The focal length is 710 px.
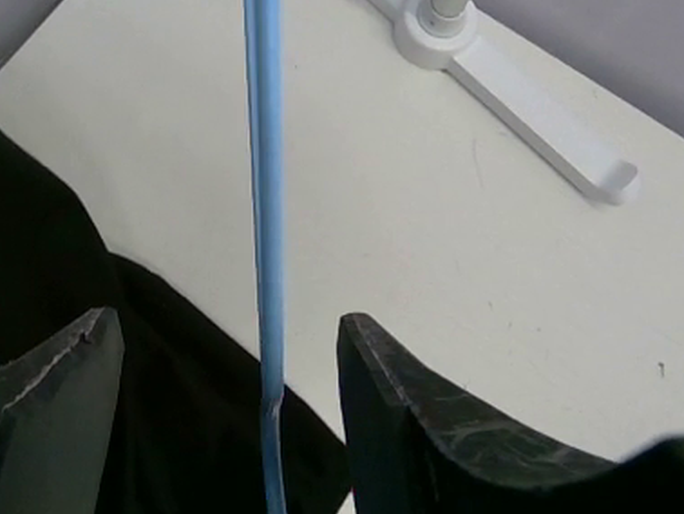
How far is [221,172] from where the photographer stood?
19.66 inches

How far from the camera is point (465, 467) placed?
0.068 meters

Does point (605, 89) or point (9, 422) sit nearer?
point (9, 422)

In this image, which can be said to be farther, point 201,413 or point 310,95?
point 310,95

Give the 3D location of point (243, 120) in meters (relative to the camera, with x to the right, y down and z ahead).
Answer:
(-0.072, -0.100, 0.513)

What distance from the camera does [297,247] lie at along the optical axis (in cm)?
49.6

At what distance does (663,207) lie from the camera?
555 mm

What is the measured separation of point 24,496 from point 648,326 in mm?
511

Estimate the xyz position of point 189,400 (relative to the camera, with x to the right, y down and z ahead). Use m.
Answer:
(-0.092, 0.086, 0.420)

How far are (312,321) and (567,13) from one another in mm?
302

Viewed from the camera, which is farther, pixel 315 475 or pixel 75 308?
pixel 315 475

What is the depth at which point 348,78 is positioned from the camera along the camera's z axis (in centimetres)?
53.7

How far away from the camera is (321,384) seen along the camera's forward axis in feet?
1.558

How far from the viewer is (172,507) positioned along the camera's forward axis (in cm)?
40.4

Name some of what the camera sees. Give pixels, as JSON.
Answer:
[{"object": "hanger", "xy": [266, 167]}]

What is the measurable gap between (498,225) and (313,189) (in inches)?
5.33

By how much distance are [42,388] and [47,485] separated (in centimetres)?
1.4

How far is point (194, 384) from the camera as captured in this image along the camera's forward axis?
0.425 m
